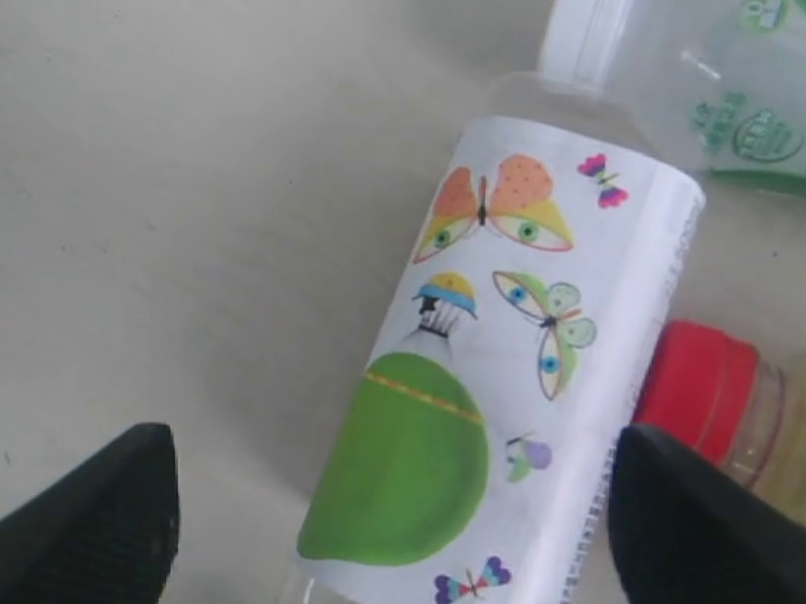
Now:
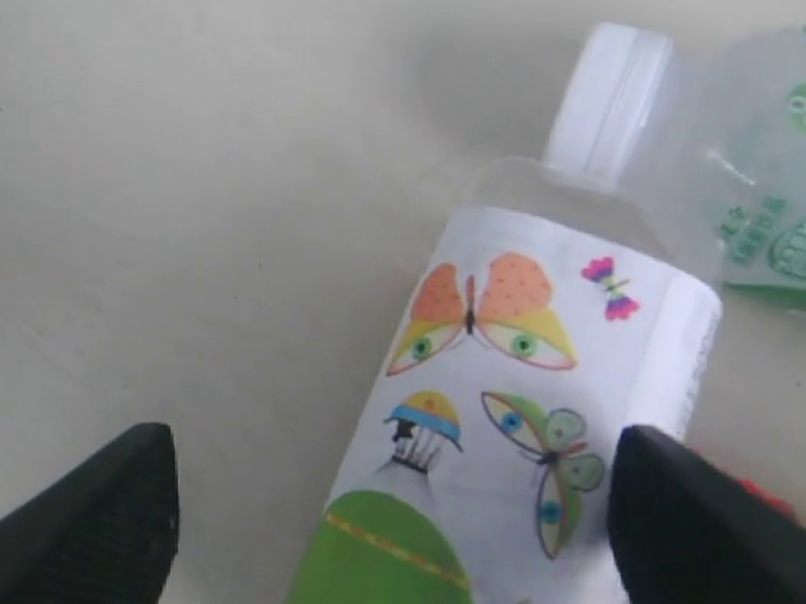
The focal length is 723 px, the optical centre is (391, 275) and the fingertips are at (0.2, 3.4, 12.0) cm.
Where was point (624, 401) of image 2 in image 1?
[614, 277]
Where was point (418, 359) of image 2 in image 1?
[439, 247]
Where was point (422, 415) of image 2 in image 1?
[444, 291]
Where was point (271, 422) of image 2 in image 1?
[315, 316]
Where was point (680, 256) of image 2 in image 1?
[664, 150]
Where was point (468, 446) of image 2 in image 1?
[482, 314]
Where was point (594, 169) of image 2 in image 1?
[582, 77]
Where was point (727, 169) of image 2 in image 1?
[698, 68]
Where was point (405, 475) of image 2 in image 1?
[430, 339]
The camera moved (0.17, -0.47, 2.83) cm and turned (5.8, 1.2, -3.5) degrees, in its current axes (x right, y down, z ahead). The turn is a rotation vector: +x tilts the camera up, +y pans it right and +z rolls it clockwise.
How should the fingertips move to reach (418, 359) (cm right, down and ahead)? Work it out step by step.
Match in image 1: (439, 247)
Lens distortion: small
With the camera's turn undone = (439, 247) rotated by (-5.8, -1.2, 3.5) degrees = (423, 323)
Parallax in y = 323 - 359 = -36 px
Pixels from centre = 323 - 275 = 48 px
Depth = (focal length * move down - pixels from centre * move ahead) / parallax = (723 * (-0.47) - 48 * 2.83) / (-36) = (-339.81 - 135.84) / (-36) = -475.65 / (-36) = 13.2 cm
Right of the camera = (x - centre x) * depth / focal length = (418 - 391) * 13.2 / 723 = 0.5 cm
Down from the camera = (y - centre y) * depth / focal length = (359 - 275) * 13.2 / 723 = 1.5 cm
Offset = (right, down, depth) - fingertips = (0.5, 1.5, 13.2) - (0.2, 3.4, 12.0) = (0.3, -1.9, 1.2) cm
Between the fingers? no
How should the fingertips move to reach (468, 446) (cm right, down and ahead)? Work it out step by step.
Match in image 1: (482, 314)
Lens distortion: small
With the camera's turn undone = (482, 314) rotated by (-5.8, -1.2, 3.5) degrees = (463, 393)
Parallax in y = 393 - 446 = -53 px
Pixels from centre = 393 - 275 = 118 px
Depth = (focal length * move down - pixels from centre * move ahead) / parallax = (723 * (-0.47) - 118 * 2.83) / (-53) = (-339.81 - 333.94) / (-53) = -673.75 / (-53) = 12.7 cm
Right of the camera = (x - centre x) * depth / focal length = (468 - 391) * 12.7 / 723 = 1.4 cm
Down from the camera = (y - centre y) * depth / focal length = (446 - 275) * 12.7 / 723 = 3.0 cm
Offset = (right, down, depth) - fingertips = (1.4, 3.0, 12.7) - (0.2, 3.4, 12.0) = (1.2, -0.4, 0.7) cm
Between the fingers? maybe
